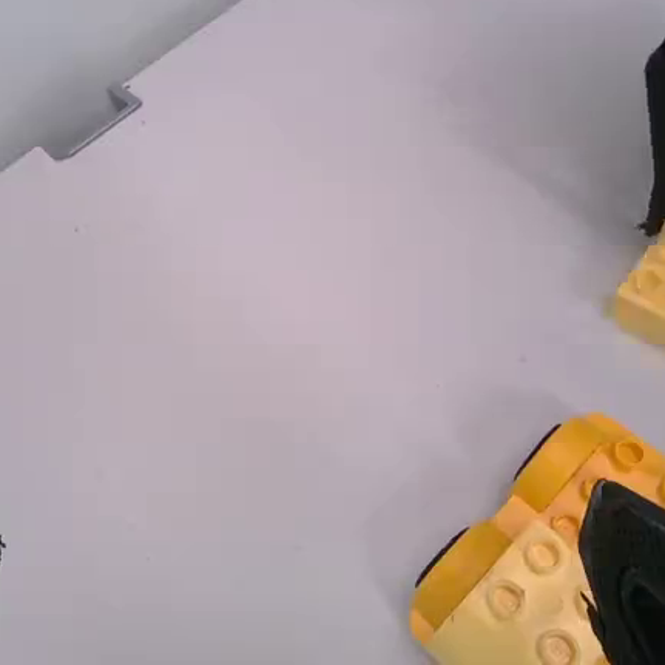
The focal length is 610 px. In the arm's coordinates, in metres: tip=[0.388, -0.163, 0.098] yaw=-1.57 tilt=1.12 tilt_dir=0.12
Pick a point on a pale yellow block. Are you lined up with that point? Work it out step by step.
Pale yellow block: pixel (522, 617)
Going straight down, the gripper lands at: (381, 639)
Gap right in the image ≈ 0.041 m
Gap up in the image ≈ -0.002 m
Image right, in the arm's axes = (cos(yaw), sin(yaw)) = (cos(-1.57), sin(-1.57)) = (0.001, -1.000)
Image up, in the arm's axes = (-sin(yaw), cos(yaw)) = (1.000, 0.001)
Move = gap right × image right + gap up × image up = 0.041 × (0.001, -1.000) + (-0.002) × (1.000, 0.001) = (-0.002, -0.041) m
Goal = tip + move = (0.388, -0.163) + (-0.002, -0.041) = (0.386, -0.204) m
Distance to move = √((-0.002)² + (-0.041)²) = 0.041 m
Lined up (within 0.02 m)? 0.041 ≥ 0.02, so no
